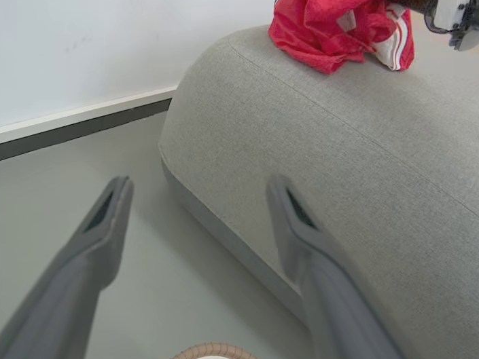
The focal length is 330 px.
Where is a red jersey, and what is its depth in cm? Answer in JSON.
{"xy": [333, 8], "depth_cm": 36.4}
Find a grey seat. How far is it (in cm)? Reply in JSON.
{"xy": [402, 171], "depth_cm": 34.1}
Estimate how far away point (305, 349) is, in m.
0.500
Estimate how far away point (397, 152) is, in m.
0.349
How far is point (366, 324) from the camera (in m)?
0.059
